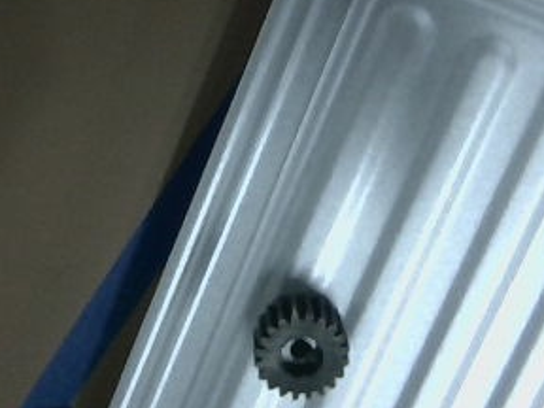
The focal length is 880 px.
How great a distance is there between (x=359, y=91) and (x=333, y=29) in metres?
0.01

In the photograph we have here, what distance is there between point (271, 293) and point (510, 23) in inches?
3.25

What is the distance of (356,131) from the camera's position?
19.8cm

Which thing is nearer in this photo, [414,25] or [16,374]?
[414,25]

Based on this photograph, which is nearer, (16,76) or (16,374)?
(16,76)

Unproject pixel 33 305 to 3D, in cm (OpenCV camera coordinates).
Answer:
(-5.7, 2.4, 21.5)

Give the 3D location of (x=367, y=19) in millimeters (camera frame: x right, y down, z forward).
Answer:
(21, -41, 191)

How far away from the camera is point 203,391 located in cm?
21.7

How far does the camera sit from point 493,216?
0.665 ft

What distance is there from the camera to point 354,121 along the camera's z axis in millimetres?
198

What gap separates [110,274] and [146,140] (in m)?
0.03

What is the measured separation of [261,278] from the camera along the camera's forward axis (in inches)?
8.22

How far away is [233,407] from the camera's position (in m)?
0.22

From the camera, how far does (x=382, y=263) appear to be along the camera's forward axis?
0.678 feet

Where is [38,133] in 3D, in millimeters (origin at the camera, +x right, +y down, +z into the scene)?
(-54, -16, 203)

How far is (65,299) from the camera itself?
21.4 cm

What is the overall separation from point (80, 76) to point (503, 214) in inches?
4.01

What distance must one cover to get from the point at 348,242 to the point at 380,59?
0.142 feet

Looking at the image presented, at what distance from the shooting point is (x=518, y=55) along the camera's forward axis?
19.3 centimetres

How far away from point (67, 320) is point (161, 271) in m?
0.03

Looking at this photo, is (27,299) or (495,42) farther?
(27,299)
